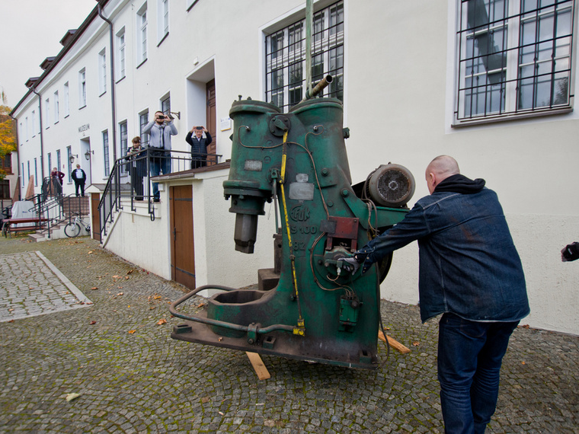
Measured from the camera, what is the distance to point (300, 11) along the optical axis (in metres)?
6.25

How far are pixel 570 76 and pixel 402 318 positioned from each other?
11.2 feet

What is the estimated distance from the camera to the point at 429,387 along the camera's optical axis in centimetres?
280

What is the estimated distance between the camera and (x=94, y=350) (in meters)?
3.60

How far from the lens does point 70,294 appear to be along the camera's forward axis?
5.67 metres

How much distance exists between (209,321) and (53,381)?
1.54m

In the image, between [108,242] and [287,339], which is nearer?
[287,339]

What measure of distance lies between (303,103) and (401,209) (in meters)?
1.16

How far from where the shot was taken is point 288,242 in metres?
2.76

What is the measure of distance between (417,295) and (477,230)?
3.27 meters

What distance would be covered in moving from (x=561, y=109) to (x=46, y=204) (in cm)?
1856

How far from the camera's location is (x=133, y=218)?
26.4ft

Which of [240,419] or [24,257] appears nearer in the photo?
[240,419]

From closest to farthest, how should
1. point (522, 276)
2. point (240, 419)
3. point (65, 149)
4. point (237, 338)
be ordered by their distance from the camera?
point (522, 276) < point (240, 419) < point (237, 338) < point (65, 149)

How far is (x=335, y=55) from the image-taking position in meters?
6.04

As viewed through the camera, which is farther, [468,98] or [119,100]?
[119,100]

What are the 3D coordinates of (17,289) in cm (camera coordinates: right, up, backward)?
(-482, -129, -592)

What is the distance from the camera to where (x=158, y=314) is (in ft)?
15.4

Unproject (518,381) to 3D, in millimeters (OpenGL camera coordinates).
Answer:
(1971, -1413, -2866)

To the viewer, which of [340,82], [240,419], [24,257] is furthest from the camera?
[24,257]

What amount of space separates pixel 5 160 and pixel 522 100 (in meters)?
40.6

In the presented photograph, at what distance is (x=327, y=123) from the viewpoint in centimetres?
267

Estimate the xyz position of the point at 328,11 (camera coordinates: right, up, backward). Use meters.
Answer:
(0.72, 3.75, -6.09)
